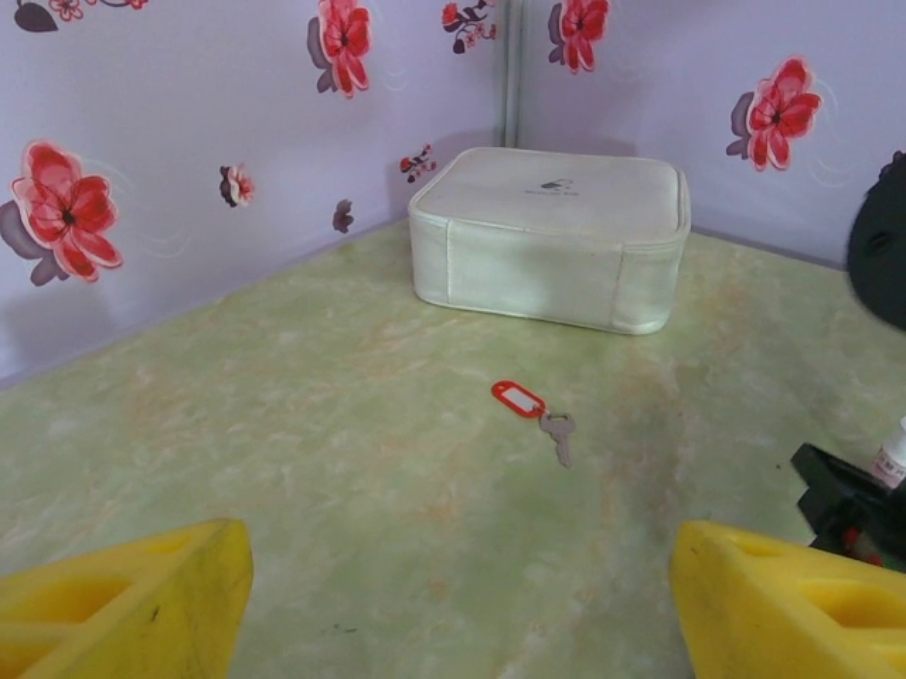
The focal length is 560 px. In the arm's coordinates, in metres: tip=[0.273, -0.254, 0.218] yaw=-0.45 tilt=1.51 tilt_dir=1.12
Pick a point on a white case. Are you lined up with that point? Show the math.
White case: pixel (532, 234)
Going straight down, the gripper lands: below the image
Offset right in the image ~ 0.058 m
Offset up in the image ~ 0.390 m
Image right, in the arm's axes = (cos(yaw), sin(yaw)) = (cos(-0.45), sin(-0.45)) = (0.900, -0.435)
Image up, in the arm's axes = (-sin(yaw), cos(yaw)) = (0.435, 0.900)
Move = offset right * image right + offset up * image up = 0.058 * (0.900, -0.435) + 0.390 * (0.435, 0.900) = (0.222, 0.326) m
Target = tip + move = (0.273, -0.254) + (0.222, 0.326) = (0.495, 0.072) m
Distance to move = sqrt(0.222**2 + 0.326**2) = 0.394 m
Lined up (within 0.02 m)? 0.394 >= 0.02, so no
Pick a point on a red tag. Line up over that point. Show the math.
Red tag: pixel (507, 392)
Going straight down, the gripper lands: below the image
Offset right in the image ~ 0.032 m
Offset up in the image ~ 0.282 m
Image right, in the arm's axes = (cos(yaw), sin(yaw)) = (cos(-0.45), sin(-0.45)) = (0.900, -0.435)
Image up, in the arm's axes = (-sin(yaw), cos(yaw)) = (0.435, 0.900)
Move = offset right * image right + offset up * image up = 0.032 * (0.900, -0.435) + 0.282 * (0.435, 0.900) = (0.151, 0.240) m
Target = tip + move = (0.273, -0.254) + (0.151, 0.240) = (0.424, -0.014) m
Distance to move = sqrt(0.151**2 + 0.240**2) = 0.284 m
Lined up already (within 0.02 m)? 0.284 >= 0.02, so no
